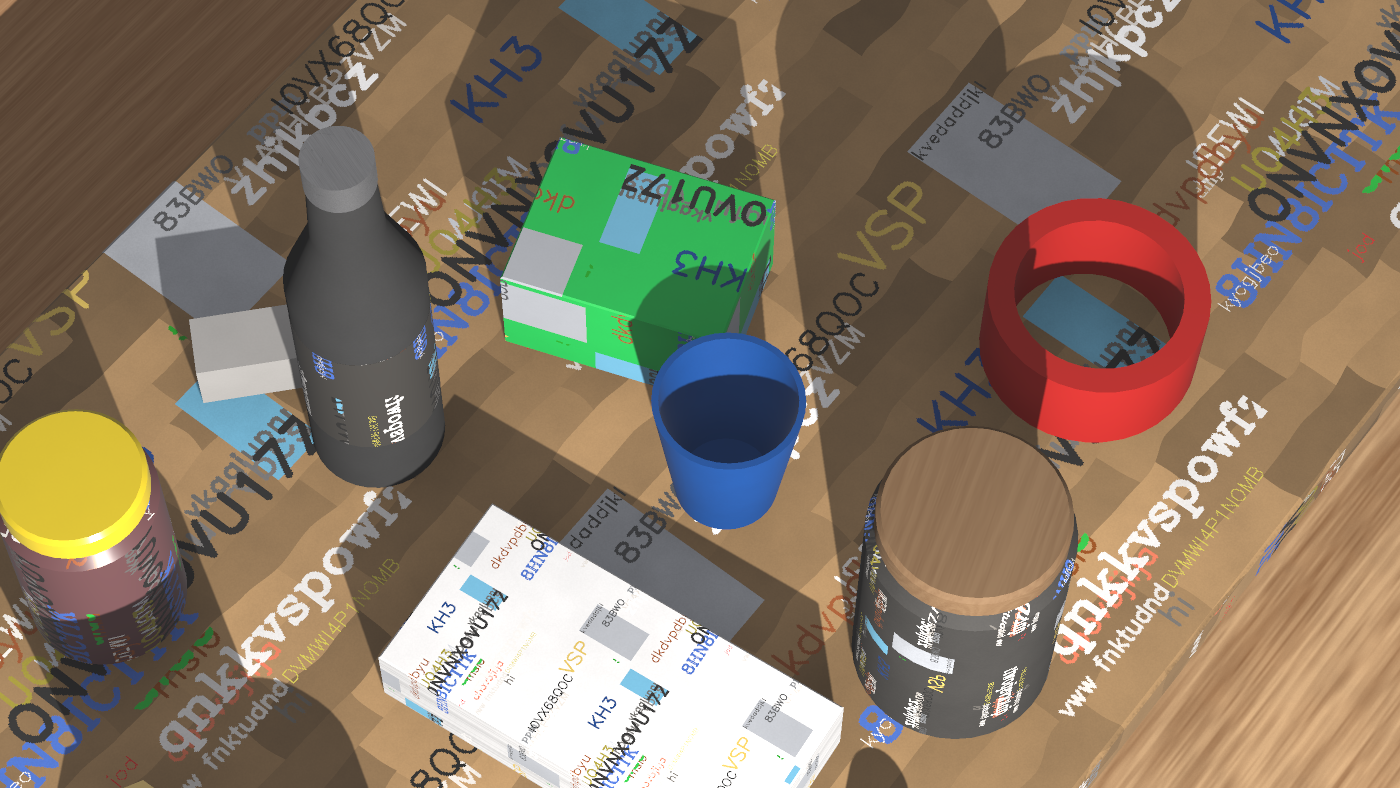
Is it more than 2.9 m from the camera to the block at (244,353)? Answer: No.
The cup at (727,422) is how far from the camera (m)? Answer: About 1.58 m.
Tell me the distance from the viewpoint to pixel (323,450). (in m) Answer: About 1.57 m.
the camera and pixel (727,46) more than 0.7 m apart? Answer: Yes.
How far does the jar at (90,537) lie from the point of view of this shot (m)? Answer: About 1.44 m.
